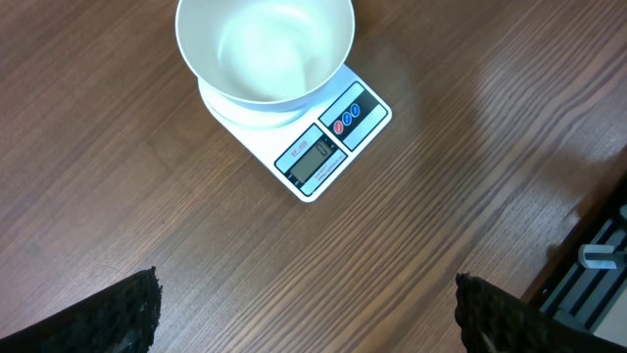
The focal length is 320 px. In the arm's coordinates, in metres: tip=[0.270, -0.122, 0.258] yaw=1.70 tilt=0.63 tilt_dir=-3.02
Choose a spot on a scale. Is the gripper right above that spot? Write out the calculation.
Scale: at (308, 140)
Going straight down, the gripper lands at: (311, 248)
Offset right in the image ≈ -0.006 m
Offset up in the image ≈ 0.120 m
Image right, in the arm's axes = (cos(yaw), sin(yaw)) = (cos(1.70), sin(1.70)) = (-0.129, 0.992)
Image up, in the arm's axes = (-sin(yaw), cos(yaw)) = (-0.992, -0.129)
Move = offset right × image right + offset up × image up = -0.006 × (-0.129, 0.992) + 0.120 × (-0.992, -0.129) = (-0.118, -0.021) m
New position = tip + move = (0.270, -0.122) + (-0.118, -0.021) = (0.152, -0.143) m
Length of the move = √((-0.118)² + (-0.021)²) = 0.120 m
Lined up (within 0.02 m)? 0.120 ≥ 0.02, so no
